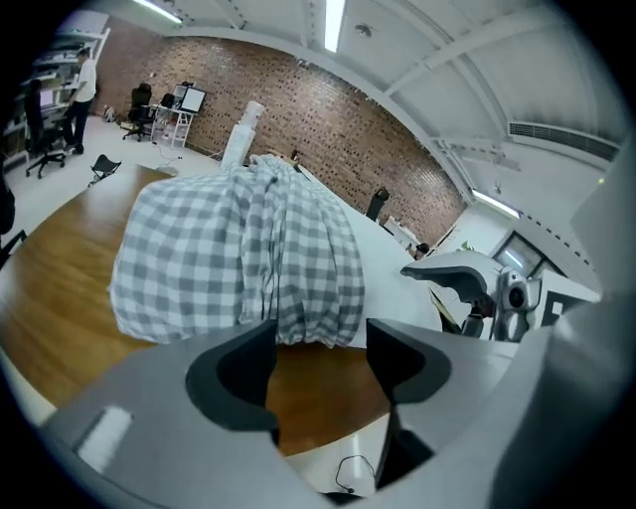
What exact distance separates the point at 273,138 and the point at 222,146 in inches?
42.96

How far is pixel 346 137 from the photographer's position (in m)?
2.52

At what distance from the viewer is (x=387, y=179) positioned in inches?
119.47

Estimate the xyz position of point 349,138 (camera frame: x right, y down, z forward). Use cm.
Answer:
(55.4, -217.4, 253.4)

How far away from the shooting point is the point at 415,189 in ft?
10.50

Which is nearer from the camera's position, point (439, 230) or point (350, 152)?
point (350, 152)

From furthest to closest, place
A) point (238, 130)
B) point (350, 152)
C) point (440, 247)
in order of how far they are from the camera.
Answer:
point (440, 247), point (350, 152), point (238, 130)

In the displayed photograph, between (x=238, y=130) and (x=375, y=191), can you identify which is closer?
(x=238, y=130)

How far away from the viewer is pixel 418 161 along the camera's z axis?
2824 mm

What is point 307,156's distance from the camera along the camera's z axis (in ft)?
8.75

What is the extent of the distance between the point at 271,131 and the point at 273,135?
8.7cm

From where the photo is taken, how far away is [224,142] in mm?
2316

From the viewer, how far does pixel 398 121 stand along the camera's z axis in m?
2.35

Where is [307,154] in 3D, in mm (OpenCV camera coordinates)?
(-260, -1852, 2646)

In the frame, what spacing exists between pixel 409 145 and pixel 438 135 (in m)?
0.74

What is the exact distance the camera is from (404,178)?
3040 mm

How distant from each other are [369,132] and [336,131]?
2.193 feet
